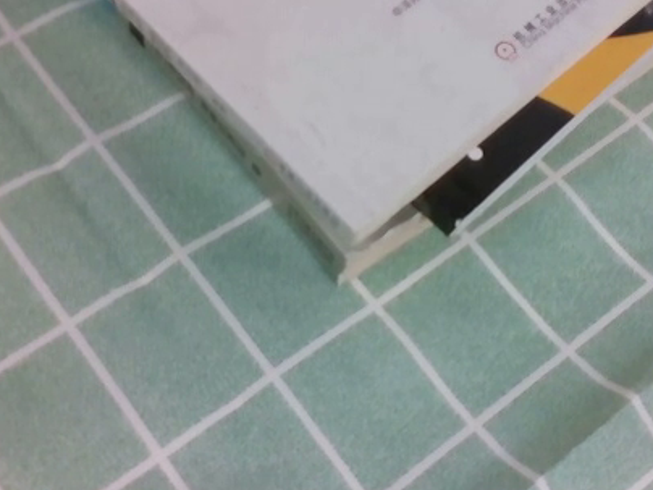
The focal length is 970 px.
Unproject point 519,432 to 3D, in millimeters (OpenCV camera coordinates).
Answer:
(58, 56, 291)

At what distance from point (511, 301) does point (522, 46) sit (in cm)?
8.0

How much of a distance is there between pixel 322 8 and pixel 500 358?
0.119m

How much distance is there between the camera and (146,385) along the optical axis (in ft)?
0.945

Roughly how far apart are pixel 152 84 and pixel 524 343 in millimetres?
149

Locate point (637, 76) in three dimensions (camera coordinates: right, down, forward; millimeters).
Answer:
(112, -60, 348)

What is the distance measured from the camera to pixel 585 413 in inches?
11.59

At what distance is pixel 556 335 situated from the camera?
30.6cm

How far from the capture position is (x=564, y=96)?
29.7 cm

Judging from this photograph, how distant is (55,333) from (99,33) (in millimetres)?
108

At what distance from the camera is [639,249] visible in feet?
1.058

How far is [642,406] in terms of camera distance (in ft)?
0.966

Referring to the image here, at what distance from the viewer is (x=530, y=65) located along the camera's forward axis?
29.0 centimetres

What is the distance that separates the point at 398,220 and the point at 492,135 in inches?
1.49

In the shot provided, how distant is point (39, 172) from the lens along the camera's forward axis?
313 mm

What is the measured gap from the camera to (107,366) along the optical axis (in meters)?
0.290

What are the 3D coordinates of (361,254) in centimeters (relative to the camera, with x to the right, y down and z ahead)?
(1.0, 0.3, 29.2)

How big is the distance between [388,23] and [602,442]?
140 millimetres
